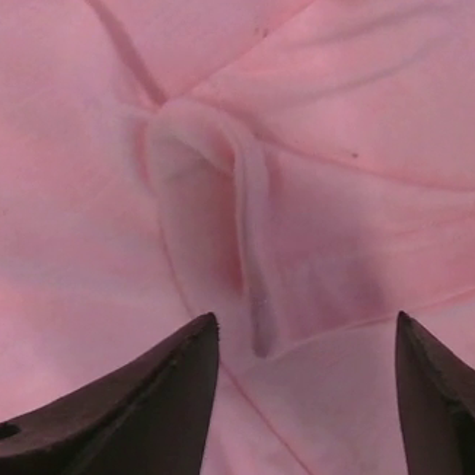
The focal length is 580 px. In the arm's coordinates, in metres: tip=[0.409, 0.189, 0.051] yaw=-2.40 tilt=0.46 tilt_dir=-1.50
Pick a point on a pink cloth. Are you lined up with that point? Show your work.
Pink cloth: at (299, 124)
Where the gripper would land: (280, 273)
Error right in the picture ≈ 0.009 m
Error up in the picture ≈ 0.043 m
Picture right, in the arm's axes = (cos(yaw), sin(yaw)) = (cos(-2.40), sin(-2.40)) = (-0.737, -0.675)
Picture up, in the arm's axes = (-sin(yaw), cos(yaw)) = (0.675, -0.737)
Move = error right × picture right + error up × picture up = 0.009 × (-0.737, -0.675) + 0.043 × (0.675, -0.737) = (0.022, -0.038) m
Goal = tip + move = (0.409, 0.189) + (0.022, -0.038) = (0.431, 0.151) m
Distance to move = √(0.022² + (-0.038)²) = 0.044 m
Lined up (within 0.02 m)? 0.044 ≥ 0.02, so no
